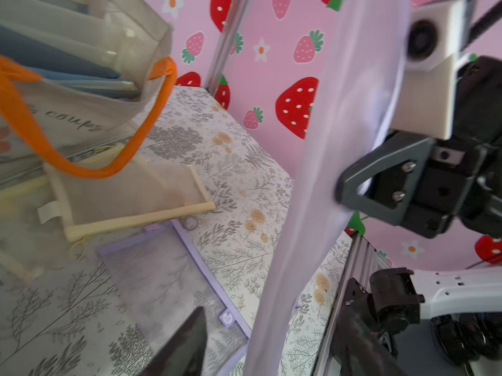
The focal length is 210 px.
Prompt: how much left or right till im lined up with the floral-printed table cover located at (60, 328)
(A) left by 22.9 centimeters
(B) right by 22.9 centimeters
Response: (A)

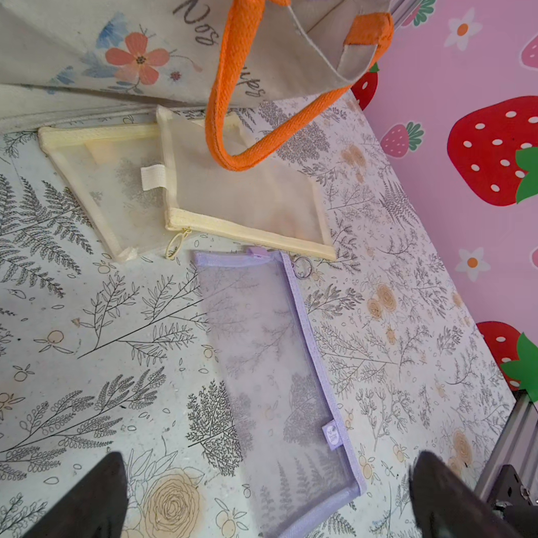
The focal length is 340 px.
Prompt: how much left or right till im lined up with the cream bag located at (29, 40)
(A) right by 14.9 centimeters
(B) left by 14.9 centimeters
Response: (B)

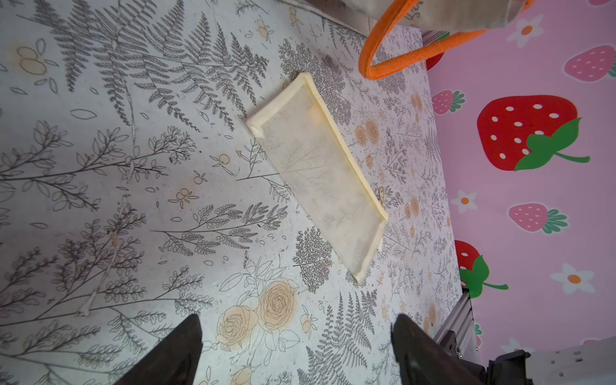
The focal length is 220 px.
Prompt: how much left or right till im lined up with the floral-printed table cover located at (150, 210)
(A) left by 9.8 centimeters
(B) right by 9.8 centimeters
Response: (A)

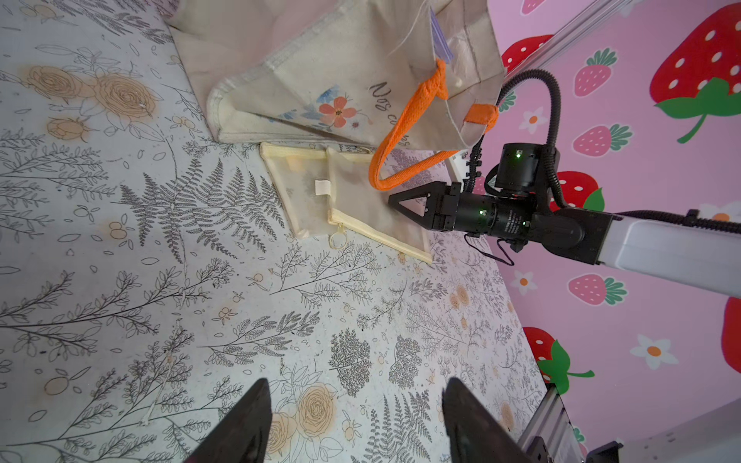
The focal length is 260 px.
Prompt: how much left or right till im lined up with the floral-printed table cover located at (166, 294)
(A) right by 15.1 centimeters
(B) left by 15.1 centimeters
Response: (B)

